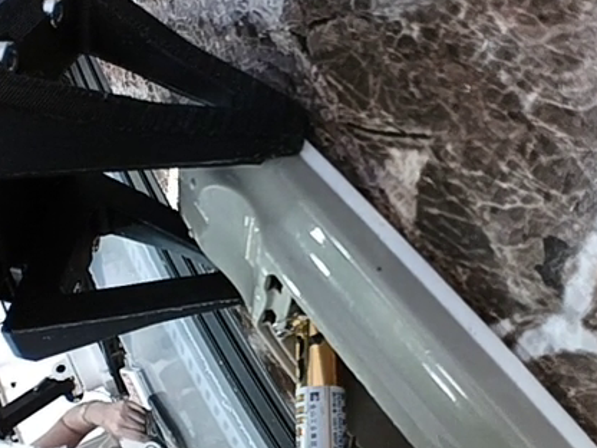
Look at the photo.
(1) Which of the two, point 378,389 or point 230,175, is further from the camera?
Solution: point 230,175
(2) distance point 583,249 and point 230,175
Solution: 7.4 cm
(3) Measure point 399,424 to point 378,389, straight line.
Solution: 0.7 cm
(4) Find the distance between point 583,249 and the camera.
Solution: 6.2 cm
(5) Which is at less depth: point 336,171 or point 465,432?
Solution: point 465,432
